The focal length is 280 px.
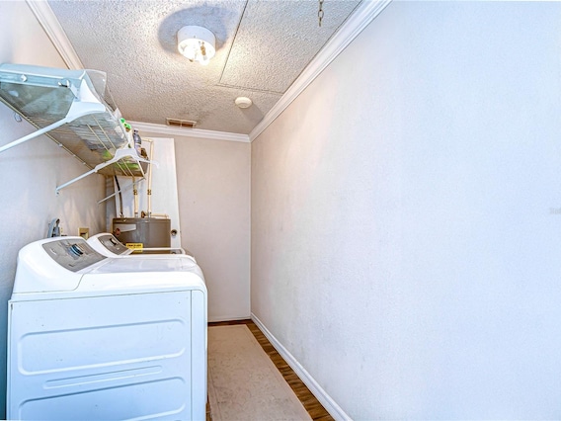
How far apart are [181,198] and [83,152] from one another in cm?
153

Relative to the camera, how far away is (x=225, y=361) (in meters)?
2.47

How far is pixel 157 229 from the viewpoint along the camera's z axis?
2492 millimetres

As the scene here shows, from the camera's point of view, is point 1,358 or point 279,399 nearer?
point 1,358

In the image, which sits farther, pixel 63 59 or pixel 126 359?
pixel 63 59

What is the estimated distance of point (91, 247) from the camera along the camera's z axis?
5.33 ft

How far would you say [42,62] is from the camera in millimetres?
1477

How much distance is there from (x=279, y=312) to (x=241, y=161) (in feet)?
6.44

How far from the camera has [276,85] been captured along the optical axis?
2343 mm

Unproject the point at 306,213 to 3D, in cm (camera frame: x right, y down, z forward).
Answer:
(20, 3, 218)

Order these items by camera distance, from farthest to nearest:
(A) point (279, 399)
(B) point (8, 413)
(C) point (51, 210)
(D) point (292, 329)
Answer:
1. (D) point (292, 329)
2. (A) point (279, 399)
3. (C) point (51, 210)
4. (B) point (8, 413)

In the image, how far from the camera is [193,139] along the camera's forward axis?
3417mm

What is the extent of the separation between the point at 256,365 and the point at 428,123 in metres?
2.28

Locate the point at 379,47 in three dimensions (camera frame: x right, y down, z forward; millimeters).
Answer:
(511, -842, 1456)

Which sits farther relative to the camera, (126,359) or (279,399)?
(279,399)

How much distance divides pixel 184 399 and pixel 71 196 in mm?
1598

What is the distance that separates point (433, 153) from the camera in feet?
3.82

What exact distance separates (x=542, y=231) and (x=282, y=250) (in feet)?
6.45

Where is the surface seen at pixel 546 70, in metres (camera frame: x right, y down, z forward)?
(0.77, -0.41, 0.84)

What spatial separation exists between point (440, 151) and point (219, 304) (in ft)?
10.2

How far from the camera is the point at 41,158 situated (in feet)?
4.75

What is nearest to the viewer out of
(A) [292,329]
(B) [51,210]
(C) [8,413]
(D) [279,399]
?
(C) [8,413]

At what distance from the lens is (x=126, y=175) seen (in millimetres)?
2639
